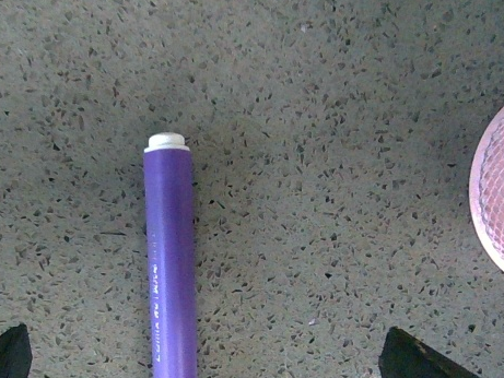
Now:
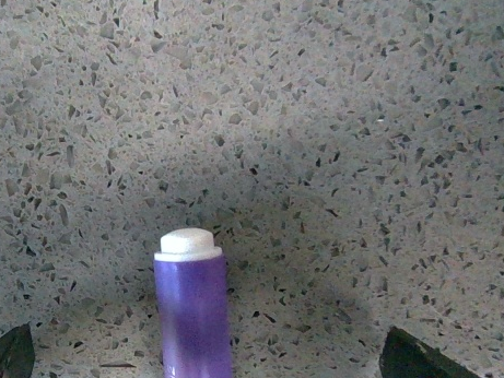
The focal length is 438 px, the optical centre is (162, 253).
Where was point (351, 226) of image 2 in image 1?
[278, 144]
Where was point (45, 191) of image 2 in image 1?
[69, 105]
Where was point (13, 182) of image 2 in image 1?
[47, 98]
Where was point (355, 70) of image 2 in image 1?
[284, 38]
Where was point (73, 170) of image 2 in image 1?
[90, 92]
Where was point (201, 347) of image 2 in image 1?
[173, 212]
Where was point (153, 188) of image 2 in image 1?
[145, 108]
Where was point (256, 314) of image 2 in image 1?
[211, 201]
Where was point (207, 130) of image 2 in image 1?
[183, 71]
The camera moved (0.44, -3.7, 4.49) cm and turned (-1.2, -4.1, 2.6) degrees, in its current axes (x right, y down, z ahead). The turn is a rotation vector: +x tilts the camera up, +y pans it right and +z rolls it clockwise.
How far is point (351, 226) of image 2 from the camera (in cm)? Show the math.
Match in image 1: (278, 144)
Lens distortion: small
Corrected for the turn = (278, 144) rotated by (1.2, 4.1, -2.6) degrees = (308, 126)
Disparity in y = 126 − 226 = -100 px
Pixels from centre = 126 − 253 = -127 px
Depth = (focal length × move down − pixels from centre × move ahead) ÷ disparity = (438 × (-3.7) − (-127) × 4.49) ÷ (-100) = (-1620.6 − (-570.23)) ÷ (-100) = -1050.37 ÷ (-100) = 10.5 cm
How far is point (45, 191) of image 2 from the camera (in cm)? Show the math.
Match in image 1: (69, 105)
Lens distortion: small
Corrected for the turn = (69, 105) rotated by (1.2, 4.1, -2.6) degrees = (94, 100)
Disparity in y = 100 − 191 = -91 px
Pixels from centre = 100 − 253 = -153 px
Depth = (focal length × move down − pixels from centre × move ahead) ÷ disparity = (438 × (-3.7) − (-153) × 4.49) ÷ (-91) = (-1620.6 − (-686.97)) ÷ (-91) = -933.63 ÷ (-91) = 10.3 cm
